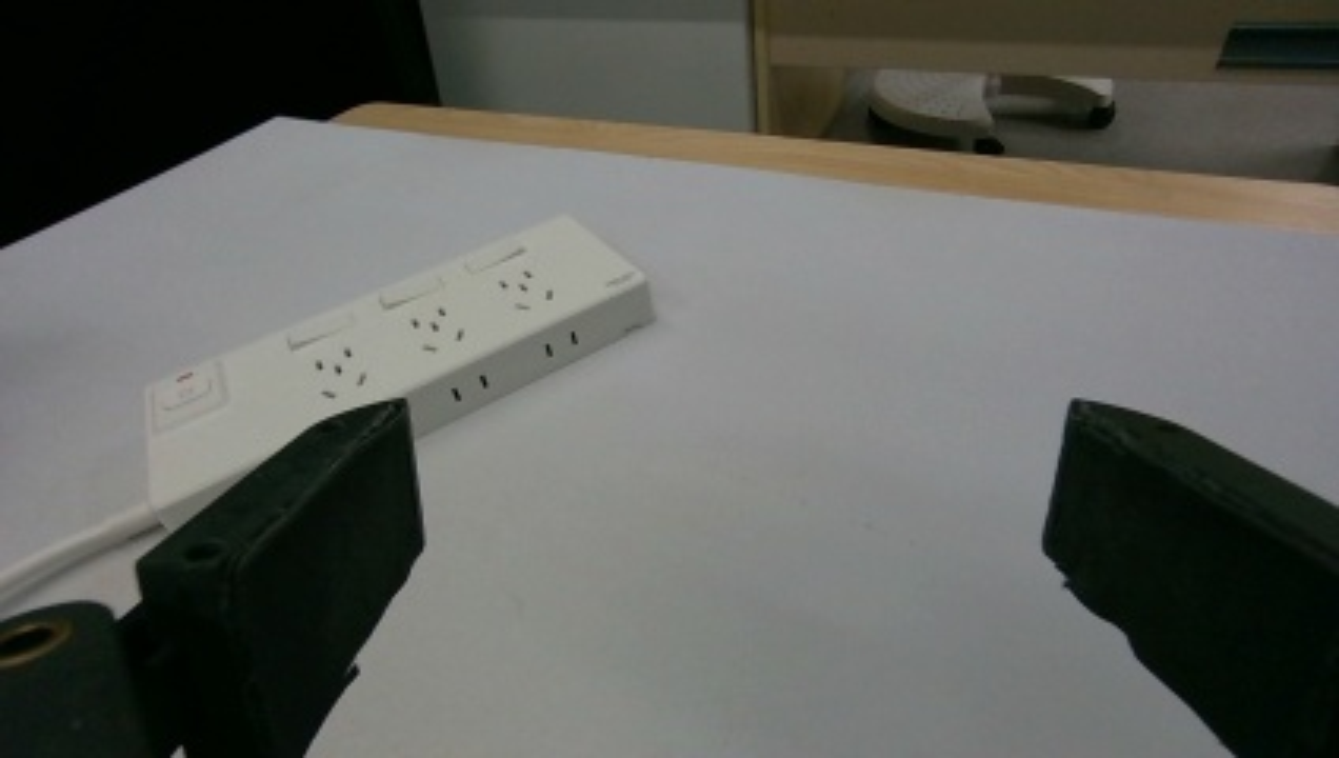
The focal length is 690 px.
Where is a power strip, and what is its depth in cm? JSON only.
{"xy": [472, 326], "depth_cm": 30.0}
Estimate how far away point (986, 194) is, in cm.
41.2
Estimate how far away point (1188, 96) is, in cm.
182.2
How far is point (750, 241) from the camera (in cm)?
37.2
